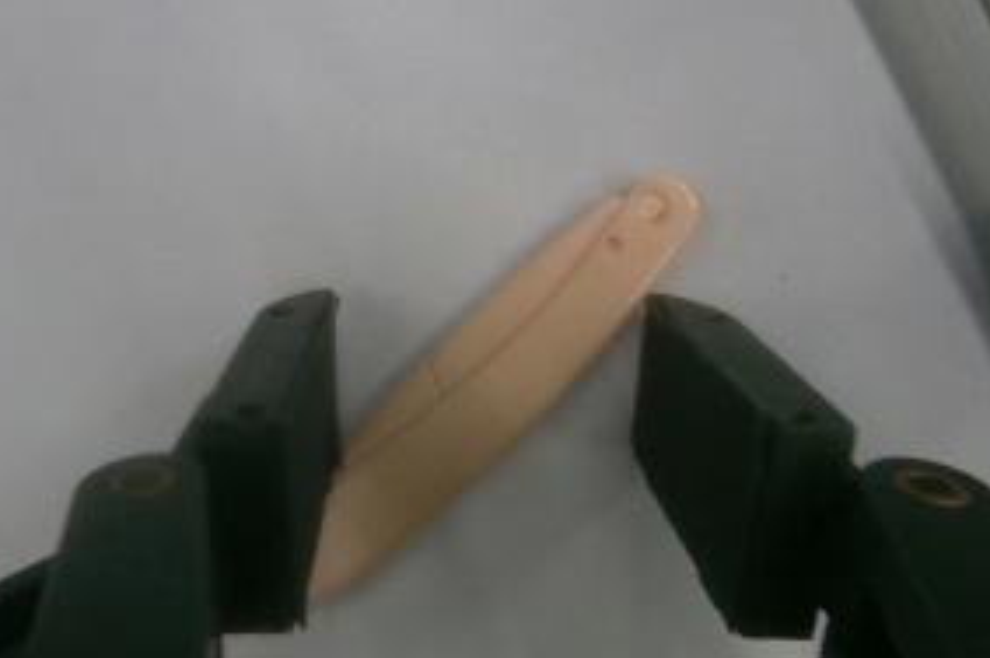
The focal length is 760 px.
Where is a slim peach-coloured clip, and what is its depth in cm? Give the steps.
Pixel: (484, 386)
Opposite edges: (444, 341), (530, 427)
Size in the image = √((530 − 444)² + (427 − 341)²) = 122 px
Actual size ≈ 1.7 cm
Distance from the camera = focal length × actual size ÷ size in the image = 760 × 1.7 ÷ 122 = 10.6 cm
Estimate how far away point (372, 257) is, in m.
0.110
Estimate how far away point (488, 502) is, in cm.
11.0
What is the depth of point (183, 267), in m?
0.110
